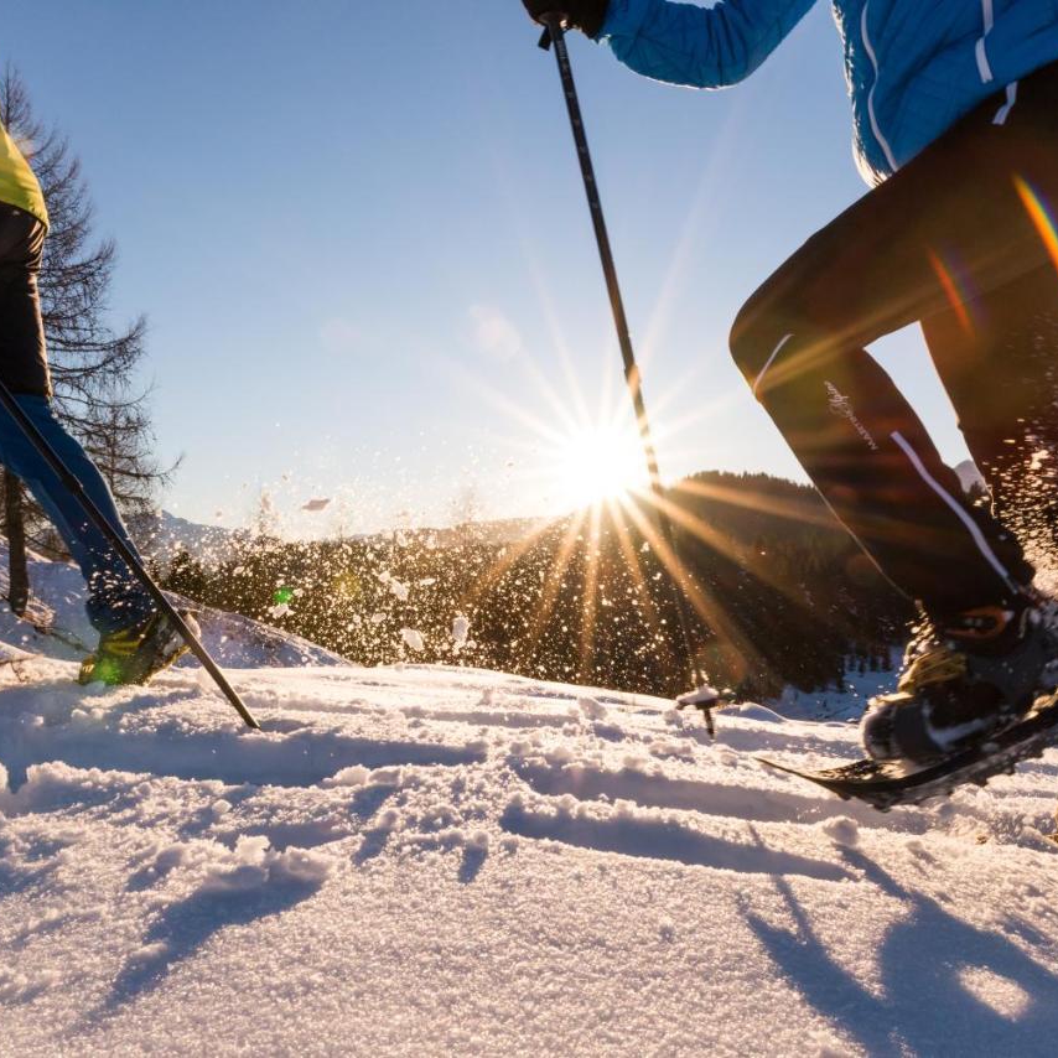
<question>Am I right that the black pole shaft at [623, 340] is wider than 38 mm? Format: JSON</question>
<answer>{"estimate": false}</answer>
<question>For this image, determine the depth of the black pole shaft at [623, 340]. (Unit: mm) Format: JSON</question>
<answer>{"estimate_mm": 1739}</answer>
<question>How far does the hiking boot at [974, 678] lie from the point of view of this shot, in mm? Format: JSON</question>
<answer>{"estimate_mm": 1089}</answer>
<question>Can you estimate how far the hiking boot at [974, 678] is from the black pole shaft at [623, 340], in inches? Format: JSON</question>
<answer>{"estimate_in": 34.2}</answer>
